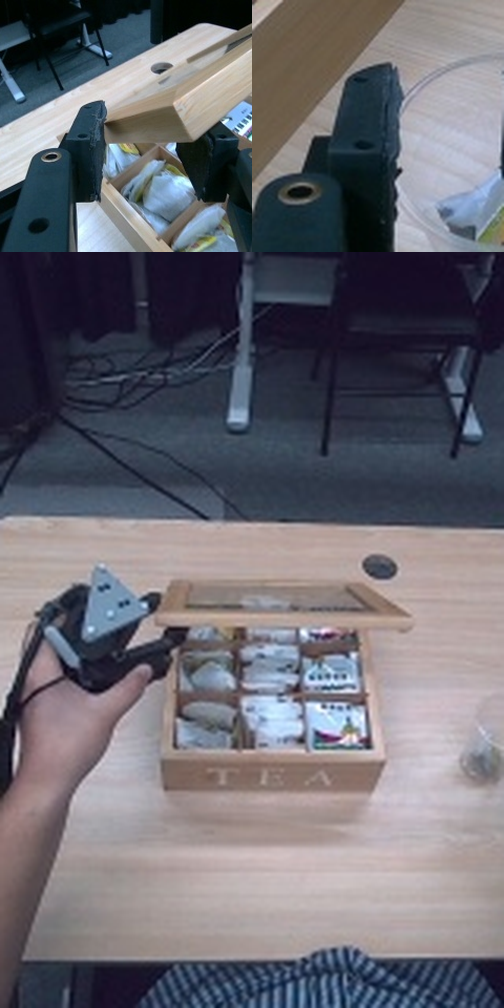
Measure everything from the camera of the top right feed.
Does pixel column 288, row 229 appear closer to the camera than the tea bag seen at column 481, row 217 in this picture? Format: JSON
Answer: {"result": true}
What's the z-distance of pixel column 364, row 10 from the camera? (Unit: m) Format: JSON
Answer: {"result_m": 0.305}
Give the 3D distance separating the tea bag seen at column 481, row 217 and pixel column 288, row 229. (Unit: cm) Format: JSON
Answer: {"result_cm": 14.3}
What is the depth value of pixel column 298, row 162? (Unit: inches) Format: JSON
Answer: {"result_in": 10.9}
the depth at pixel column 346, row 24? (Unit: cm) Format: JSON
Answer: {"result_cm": 29.4}
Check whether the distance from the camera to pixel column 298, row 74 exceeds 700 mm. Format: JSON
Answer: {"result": false}
